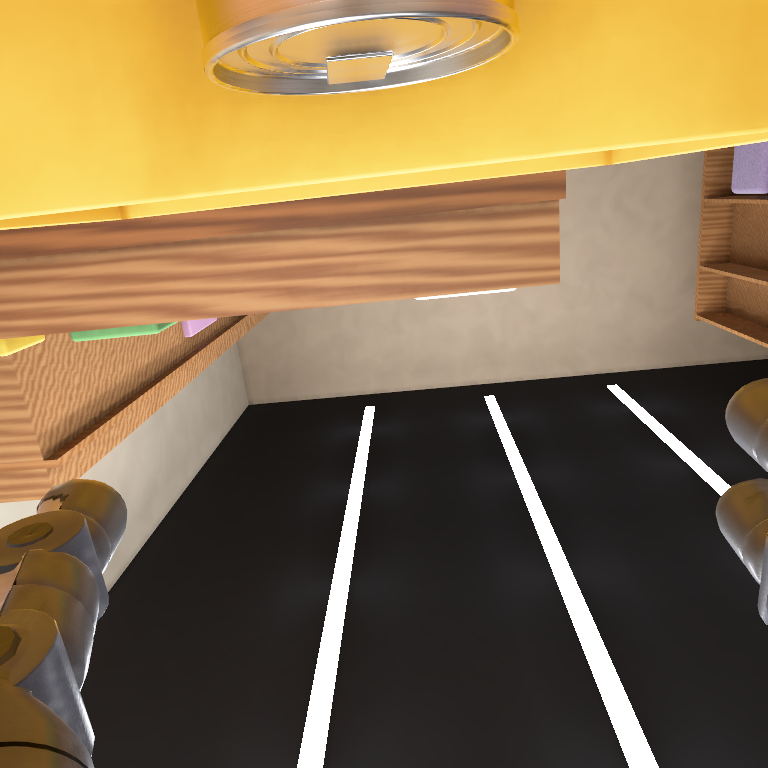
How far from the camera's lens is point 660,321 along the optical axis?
20.906 feet

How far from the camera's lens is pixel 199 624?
3.240 meters

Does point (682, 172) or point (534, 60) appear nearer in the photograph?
point (534, 60)

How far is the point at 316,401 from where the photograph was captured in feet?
22.022

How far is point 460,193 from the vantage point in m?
1.290

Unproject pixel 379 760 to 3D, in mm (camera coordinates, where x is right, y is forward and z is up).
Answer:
(-18, 2341, -1540)

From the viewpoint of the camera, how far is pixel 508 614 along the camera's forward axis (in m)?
3.056

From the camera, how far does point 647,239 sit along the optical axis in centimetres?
610.4

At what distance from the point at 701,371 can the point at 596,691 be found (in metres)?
4.781

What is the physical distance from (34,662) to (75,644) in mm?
14

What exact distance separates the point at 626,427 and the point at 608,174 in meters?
2.679

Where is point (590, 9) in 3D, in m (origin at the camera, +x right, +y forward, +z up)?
(0.050, 0.138, 0.090)

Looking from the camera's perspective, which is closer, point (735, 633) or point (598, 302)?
point (735, 633)

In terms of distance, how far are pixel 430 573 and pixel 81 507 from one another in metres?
3.538

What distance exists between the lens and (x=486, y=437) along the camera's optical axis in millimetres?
5242

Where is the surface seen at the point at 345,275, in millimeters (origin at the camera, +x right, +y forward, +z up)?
(-95, 1417, 269)

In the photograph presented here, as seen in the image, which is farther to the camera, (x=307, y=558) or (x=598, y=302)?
(x=598, y=302)

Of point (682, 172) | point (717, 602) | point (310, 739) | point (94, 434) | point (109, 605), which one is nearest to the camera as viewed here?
point (94, 434)

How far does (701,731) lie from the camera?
2.312 m

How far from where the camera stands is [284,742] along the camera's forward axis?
8.091ft

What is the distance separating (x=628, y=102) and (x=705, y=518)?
13.730 ft

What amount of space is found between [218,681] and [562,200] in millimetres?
5380

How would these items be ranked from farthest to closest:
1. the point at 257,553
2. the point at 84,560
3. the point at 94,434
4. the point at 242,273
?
the point at 257,553
the point at 94,434
the point at 242,273
the point at 84,560
